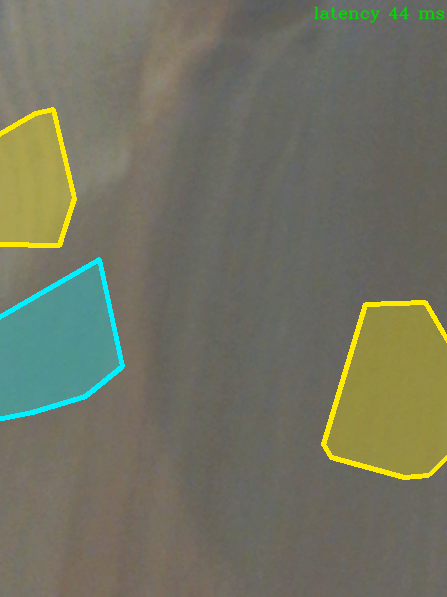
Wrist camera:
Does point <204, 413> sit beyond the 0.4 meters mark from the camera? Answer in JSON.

{"estimate": false}

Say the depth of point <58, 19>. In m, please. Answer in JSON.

{"estimate_m": 0.328}

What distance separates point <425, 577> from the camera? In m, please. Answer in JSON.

{"estimate_m": 0.257}

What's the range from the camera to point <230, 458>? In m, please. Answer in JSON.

{"estimate_m": 0.279}

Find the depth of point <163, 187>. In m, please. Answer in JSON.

{"estimate_m": 0.304}

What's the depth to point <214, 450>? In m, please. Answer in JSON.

{"estimate_m": 0.281}

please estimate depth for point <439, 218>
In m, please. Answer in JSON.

{"estimate_m": 0.277}

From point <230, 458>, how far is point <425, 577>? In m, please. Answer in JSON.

{"estimate_m": 0.051}

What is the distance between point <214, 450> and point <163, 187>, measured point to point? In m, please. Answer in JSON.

{"estimate_m": 0.067}

